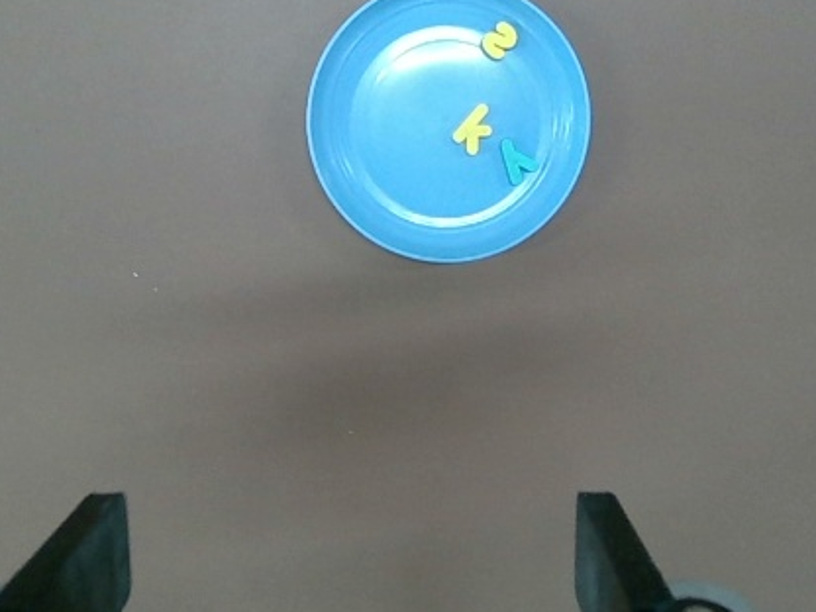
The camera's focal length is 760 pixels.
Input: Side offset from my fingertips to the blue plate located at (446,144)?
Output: right: 4.1 centimeters
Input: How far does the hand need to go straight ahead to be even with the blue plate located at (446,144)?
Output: 39.2 centimeters
